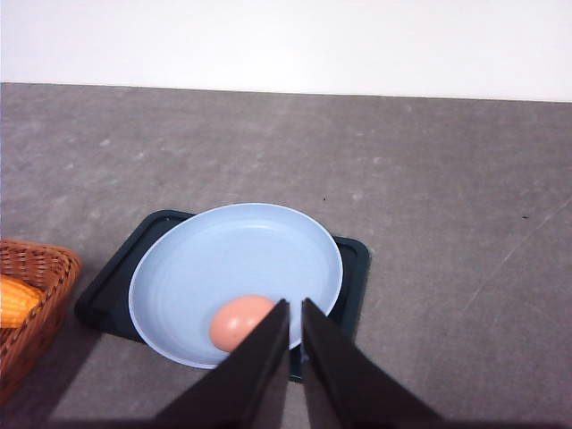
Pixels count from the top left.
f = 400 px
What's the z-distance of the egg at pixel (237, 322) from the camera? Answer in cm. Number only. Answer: 32.9
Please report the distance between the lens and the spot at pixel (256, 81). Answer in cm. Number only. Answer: 75.8
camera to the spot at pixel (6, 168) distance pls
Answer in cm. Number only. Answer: 61.3
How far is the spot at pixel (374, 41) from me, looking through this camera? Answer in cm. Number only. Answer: 66.8
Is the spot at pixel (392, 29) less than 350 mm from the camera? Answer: nope
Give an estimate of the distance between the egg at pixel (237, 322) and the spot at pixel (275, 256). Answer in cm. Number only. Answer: 11.2
